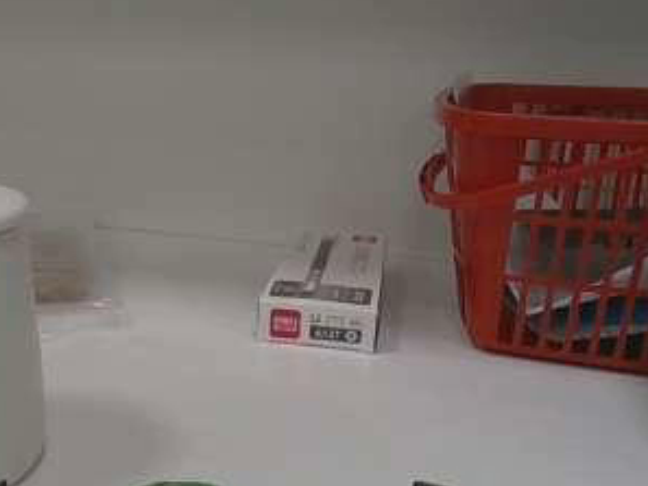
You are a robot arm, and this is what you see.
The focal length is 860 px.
Estimate the true distance between the spot at (433,59) and the spot at (1,330).
Answer:
About 37.3 centimeters
please estimate depth for the spot at (332,153)
Answer:
About 58.5 centimeters
What's the depth of the spot at (446,465) in this frame?
Answer:
About 31.9 centimeters
Tell me the distance between the camera and the spot at (60,264).
Answer:
About 48.9 centimeters
Which is farther from the spot the photo was taken from, the spot at (1,330) or the spot at (433,59)?
Answer:
The spot at (433,59)
